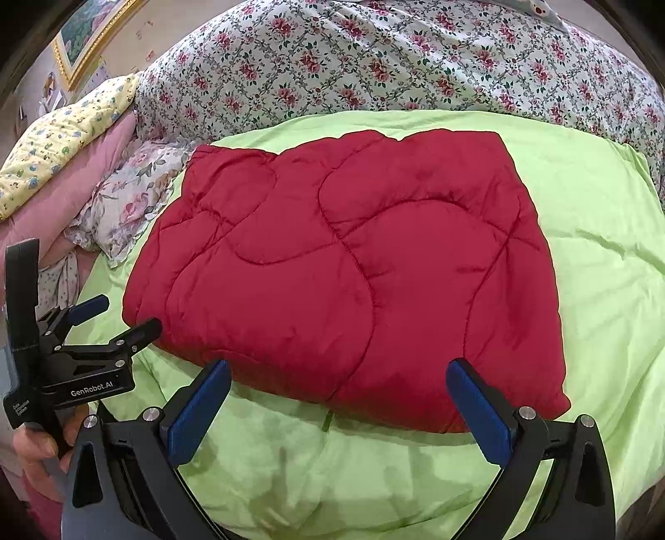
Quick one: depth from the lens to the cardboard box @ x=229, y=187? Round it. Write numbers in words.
Not visible.
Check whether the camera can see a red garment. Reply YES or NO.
YES.
